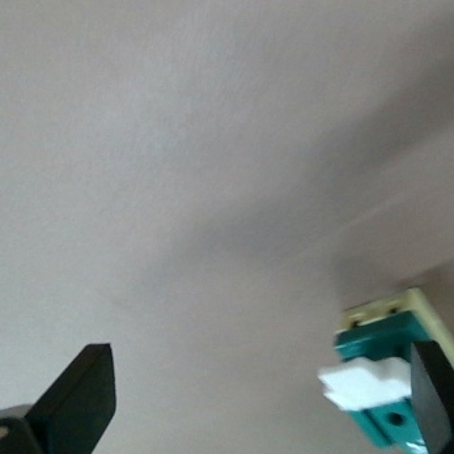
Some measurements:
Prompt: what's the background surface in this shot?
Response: plain pale grey surface

Prompt: Would the hand remain short of the point @ 399,372 following a 0.77 inches forward move along its axis? (yes/no)
Response: yes

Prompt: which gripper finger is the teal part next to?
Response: It's next to the right-hand finger, at the lower right of the view.

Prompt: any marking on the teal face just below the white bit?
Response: Yes, there's a dark round hole in it.

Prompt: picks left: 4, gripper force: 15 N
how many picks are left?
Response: 4 picks

